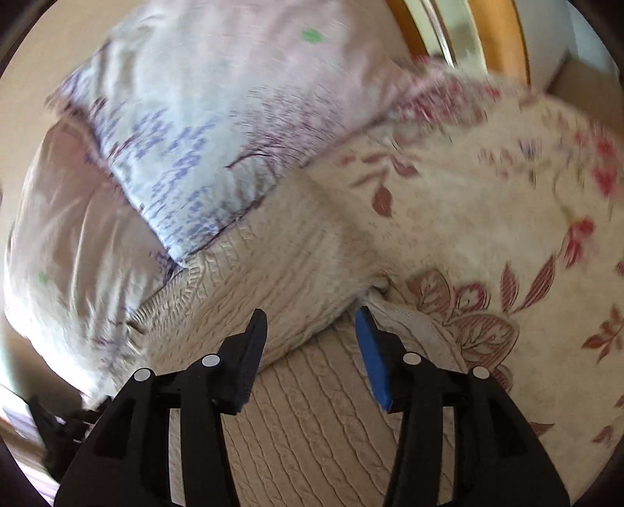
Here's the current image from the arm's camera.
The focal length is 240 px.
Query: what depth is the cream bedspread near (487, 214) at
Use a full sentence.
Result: The cream bedspread near (487, 214) sits 13.2 centimeters from the camera.
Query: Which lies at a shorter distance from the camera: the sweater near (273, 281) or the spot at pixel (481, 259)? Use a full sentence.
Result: Between the spot at pixel (481, 259) and the sweater near (273, 281), the nearer to the camera turns out to be the spot at pixel (481, 259).
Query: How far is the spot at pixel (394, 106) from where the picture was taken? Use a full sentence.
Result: The depth of the spot at pixel (394, 106) is 24.0 centimeters.
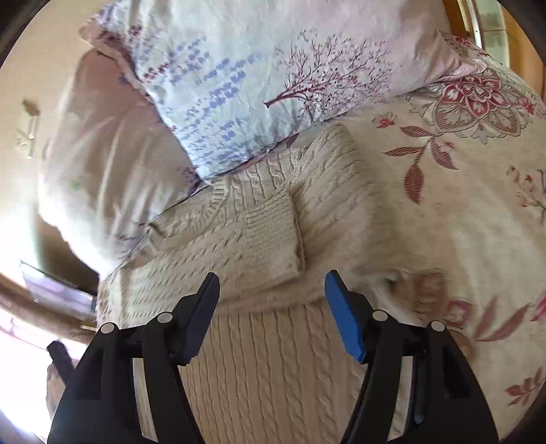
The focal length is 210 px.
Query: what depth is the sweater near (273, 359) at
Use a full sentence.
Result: The sweater near (273, 359) sits 14.1 centimeters from the camera.
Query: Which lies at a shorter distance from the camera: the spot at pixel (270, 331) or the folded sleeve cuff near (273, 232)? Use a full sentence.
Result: Between the folded sleeve cuff near (273, 232) and the spot at pixel (270, 331), the nearer to the camera turns out to be the spot at pixel (270, 331).
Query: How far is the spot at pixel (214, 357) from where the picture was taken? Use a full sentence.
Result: The depth of the spot at pixel (214, 357) is 17.2 centimeters.
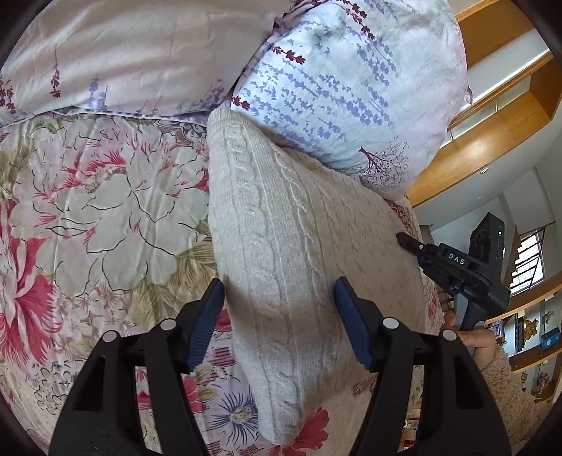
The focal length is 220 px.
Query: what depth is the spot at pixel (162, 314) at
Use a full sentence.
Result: The spot at pixel (162, 314) sits 11.2 centimeters from the camera.
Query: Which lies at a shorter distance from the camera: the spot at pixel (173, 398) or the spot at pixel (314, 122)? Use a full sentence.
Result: Between the spot at pixel (314, 122) and the spot at pixel (173, 398), the nearer to the camera turns out to be the spot at pixel (173, 398).
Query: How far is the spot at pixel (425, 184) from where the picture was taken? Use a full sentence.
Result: The depth of the spot at pixel (425, 184) is 126.4 centimeters.
